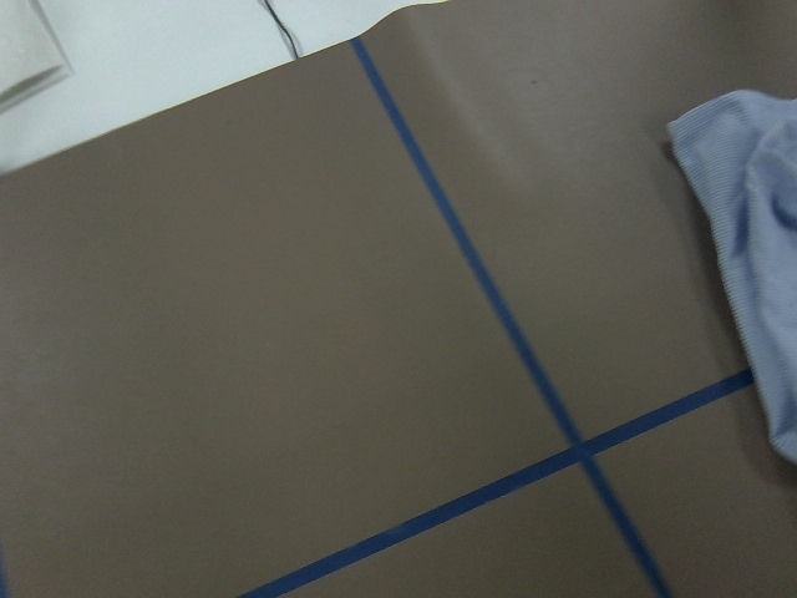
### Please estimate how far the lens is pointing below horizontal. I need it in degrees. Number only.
68

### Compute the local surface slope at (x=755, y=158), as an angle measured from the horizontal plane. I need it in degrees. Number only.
1

